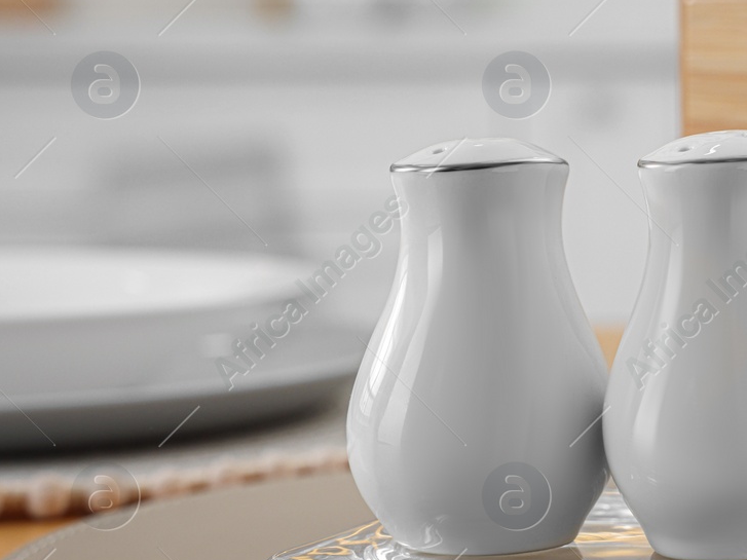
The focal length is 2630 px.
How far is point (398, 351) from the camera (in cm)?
56.3
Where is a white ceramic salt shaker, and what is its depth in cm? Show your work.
Location: (731, 359)
Edge pixels: (724, 132), (735, 559)
Size in pixels = sqrt((735 - 724)^2 + (559 - 132)^2) = 427 px
True size: about 9.0 cm
Depth = focal length * true size / size in pixels = 2630 * 9.0 / 427 = 55.4 cm
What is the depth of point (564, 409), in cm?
56.1
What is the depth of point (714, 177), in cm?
55.5
